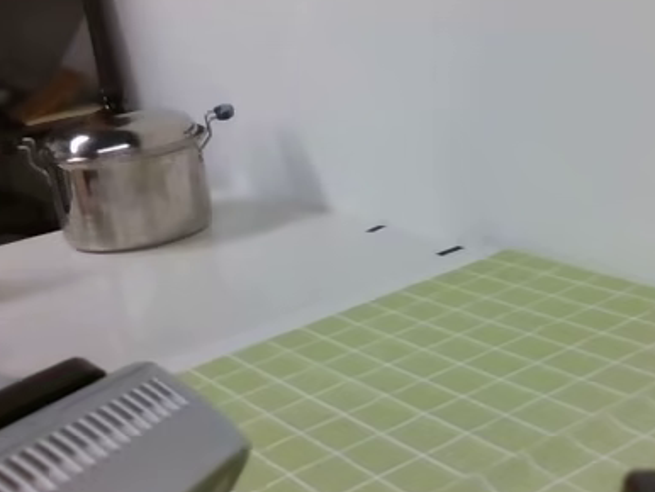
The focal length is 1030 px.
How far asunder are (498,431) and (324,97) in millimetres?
650

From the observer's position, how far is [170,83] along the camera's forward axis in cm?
156.0

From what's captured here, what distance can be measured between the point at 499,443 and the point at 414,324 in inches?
9.26

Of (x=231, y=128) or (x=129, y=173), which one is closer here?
(x=129, y=173)

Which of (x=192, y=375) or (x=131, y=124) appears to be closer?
(x=192, y=375)

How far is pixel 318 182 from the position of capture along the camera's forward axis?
132.2 cm

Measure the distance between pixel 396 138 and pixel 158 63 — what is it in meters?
0.54

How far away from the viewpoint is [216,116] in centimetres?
136.3

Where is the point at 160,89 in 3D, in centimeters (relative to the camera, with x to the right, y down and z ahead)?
(-25.1, -23.4, 158.9)

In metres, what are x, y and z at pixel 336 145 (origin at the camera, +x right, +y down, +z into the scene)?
(0.011, -0.122, 1.266)

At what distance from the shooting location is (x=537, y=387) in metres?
0.76

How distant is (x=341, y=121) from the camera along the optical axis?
1.25 metres

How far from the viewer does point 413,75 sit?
1.12 metres

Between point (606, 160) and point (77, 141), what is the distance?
62.3 centimetres

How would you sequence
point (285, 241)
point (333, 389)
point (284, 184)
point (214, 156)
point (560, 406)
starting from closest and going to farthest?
point (560, 406), point (333, 389), point (285, 241), point (284, 184), point (214, 156)

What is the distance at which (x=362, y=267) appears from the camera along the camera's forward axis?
1084 mm

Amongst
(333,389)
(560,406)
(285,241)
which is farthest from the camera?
(285,241)

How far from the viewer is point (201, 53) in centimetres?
146.3

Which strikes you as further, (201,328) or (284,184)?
(284,184)

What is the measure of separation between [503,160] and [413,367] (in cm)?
31.1

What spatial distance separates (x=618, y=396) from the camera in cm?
72.8

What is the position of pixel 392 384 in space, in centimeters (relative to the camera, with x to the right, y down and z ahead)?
(5.1, 10.7, 79.3)

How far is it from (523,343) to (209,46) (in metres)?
0.77
